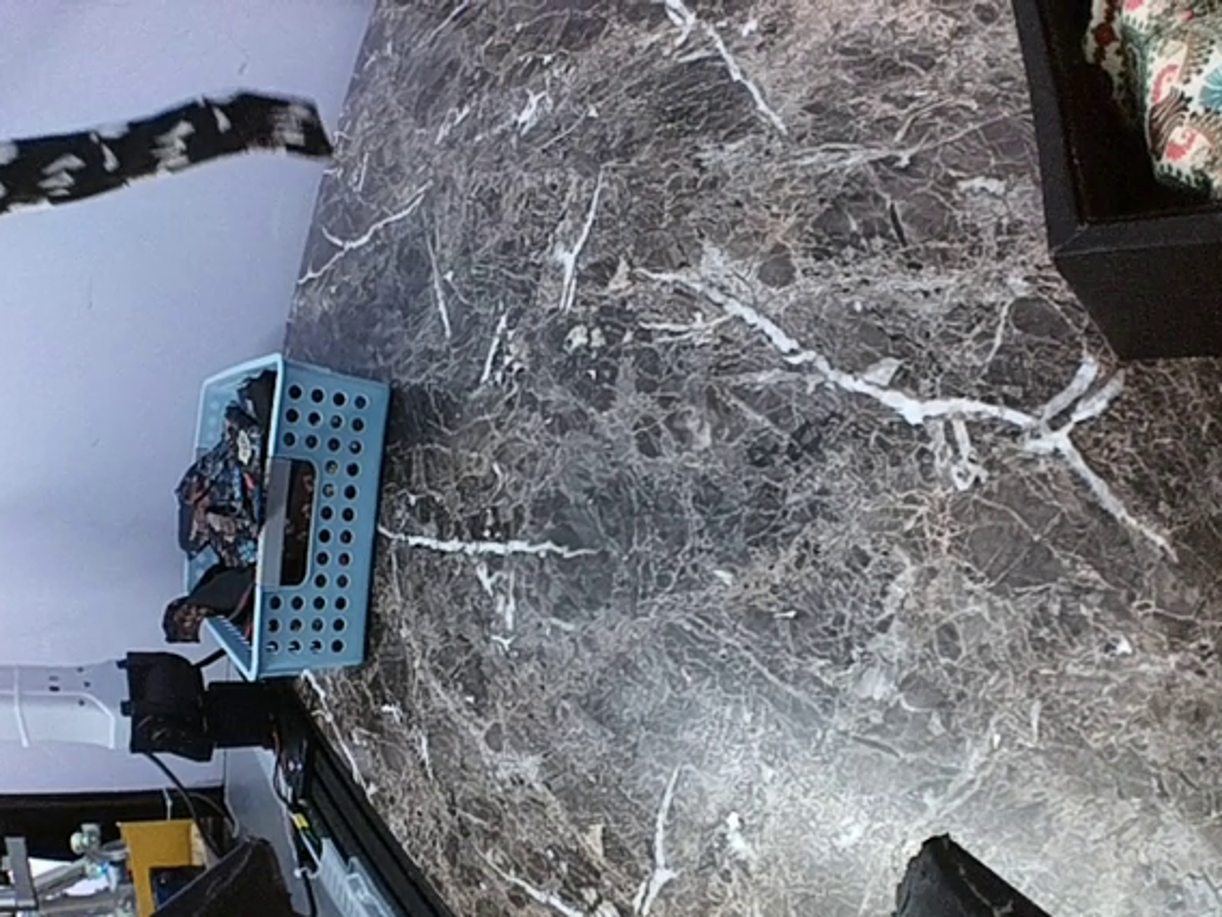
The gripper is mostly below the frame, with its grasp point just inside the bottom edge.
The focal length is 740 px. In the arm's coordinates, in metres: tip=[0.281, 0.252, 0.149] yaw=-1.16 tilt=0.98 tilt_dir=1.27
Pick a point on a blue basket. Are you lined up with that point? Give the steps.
Blue basket: at (328, 414)
Where the gripper would land if lowered vertically: (966, 739)
Offset right in the image: about -0.362 m
Offset up in the image: about 0.162 m
Image right, in the arm's axes = (cos(yaw), sin(yaw)) = (cos(-1.16), sin(-1.16)) = (0.399, -0.917)
Image up, in the arm's axes = (-sin(yaw), cos(yaw)) = (0.917, 0.399)
Move = offset right * image right + offset up * image up = -0.362 * (0.399, -0.917) + 0.162 * (0.917, 0.399) = (0.004, 0.397) m
New position = tip + move = (0.281, 0.252) + (0.004, 0.397) = (0.285, 0.649) m
Distance to move = sqrt(0.004^2 + 0.397^2) = 0.397 m
Lined up (within 0.02 m)? 0.397 >= 0.02, so no
